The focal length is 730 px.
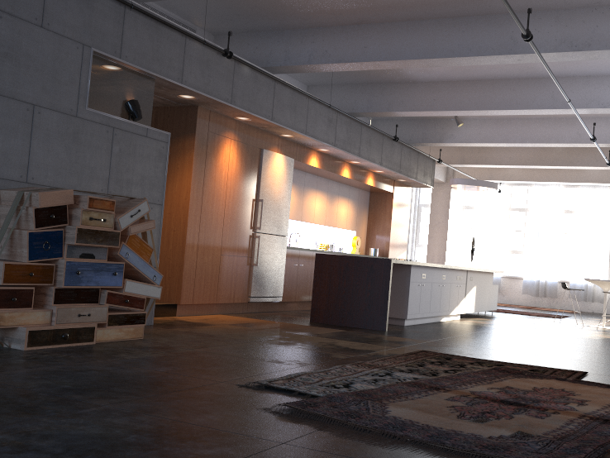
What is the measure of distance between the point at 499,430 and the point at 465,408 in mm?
560

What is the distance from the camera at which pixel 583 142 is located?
1363 centimetres

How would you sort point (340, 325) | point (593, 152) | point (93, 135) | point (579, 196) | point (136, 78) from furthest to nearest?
point (579, 196), point (593, 152), point (340, 325), point (136, 78), point (93, 135)

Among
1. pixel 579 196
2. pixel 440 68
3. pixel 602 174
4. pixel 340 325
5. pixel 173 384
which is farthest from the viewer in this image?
pixel 579 196

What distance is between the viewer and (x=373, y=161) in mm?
13347

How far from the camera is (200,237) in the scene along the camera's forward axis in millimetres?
9669

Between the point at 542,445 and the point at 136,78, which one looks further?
the point at 136,78

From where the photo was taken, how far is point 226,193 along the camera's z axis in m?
10.2

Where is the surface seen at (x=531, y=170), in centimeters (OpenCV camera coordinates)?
(614, -158, 1968)

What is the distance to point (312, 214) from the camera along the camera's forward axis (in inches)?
535

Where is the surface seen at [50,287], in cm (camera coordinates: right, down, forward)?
(-206, 47, 601)

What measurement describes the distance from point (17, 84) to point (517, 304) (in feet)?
60.9

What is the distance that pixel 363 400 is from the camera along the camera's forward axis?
14.4ft

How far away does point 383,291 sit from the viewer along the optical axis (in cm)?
970

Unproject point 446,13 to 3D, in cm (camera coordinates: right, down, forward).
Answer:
(172, -261, 884)

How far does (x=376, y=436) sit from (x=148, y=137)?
203 inches

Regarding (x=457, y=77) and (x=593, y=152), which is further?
(x=593, y=152)

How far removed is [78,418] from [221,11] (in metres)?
7.03

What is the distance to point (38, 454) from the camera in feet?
9.68

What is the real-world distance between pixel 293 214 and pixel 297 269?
1.31 meters

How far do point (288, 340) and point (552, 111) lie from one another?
613 cm

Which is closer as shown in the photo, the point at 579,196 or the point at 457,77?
the point at 457,77

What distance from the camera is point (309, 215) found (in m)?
13.5
